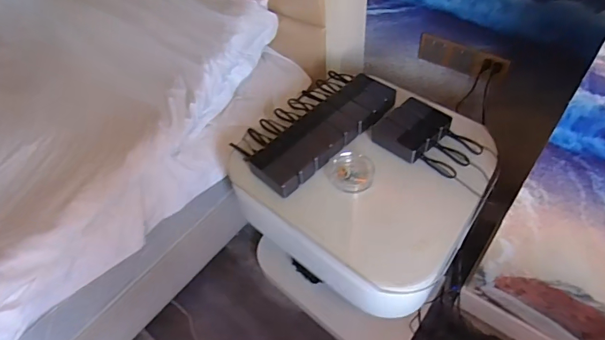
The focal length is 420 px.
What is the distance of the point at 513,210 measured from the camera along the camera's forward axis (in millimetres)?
929

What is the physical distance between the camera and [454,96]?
1.211 metres

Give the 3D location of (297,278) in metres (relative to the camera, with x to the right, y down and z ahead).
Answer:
(-0.014, 0.338, 1.313)

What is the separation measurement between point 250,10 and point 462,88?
2.066 ft

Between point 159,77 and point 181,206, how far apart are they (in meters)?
0.381

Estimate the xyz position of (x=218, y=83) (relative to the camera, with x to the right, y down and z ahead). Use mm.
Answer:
(-232, -241, 1168)

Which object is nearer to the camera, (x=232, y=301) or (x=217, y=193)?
(x=217, y=193)

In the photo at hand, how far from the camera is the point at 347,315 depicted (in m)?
1.262

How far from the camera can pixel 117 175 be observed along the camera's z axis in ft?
3.306

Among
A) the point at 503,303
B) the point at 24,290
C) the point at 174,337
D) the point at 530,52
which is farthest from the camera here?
the point at 174,337

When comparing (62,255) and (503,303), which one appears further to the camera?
(503,303)

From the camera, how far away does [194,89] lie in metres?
1.126

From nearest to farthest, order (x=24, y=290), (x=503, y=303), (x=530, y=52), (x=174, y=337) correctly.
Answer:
1. (x=24, y=290)
2. (x=530, y=52)
3. (x=503, y=303)
4. (x=174, y=337)

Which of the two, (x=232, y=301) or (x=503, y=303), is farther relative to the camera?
(x=232, y=301)

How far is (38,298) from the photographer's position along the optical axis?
913mm

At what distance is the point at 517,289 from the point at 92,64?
1374 millimetres

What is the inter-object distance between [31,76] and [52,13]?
0.938 ft

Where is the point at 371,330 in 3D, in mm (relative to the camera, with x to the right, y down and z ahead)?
(203, 470, 1230)

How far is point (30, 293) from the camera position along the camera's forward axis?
90.2 centimetres

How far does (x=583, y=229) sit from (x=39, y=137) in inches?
51.85

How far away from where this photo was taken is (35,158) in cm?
108.8

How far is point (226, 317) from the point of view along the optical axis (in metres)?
1.325

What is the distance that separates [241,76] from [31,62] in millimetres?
686
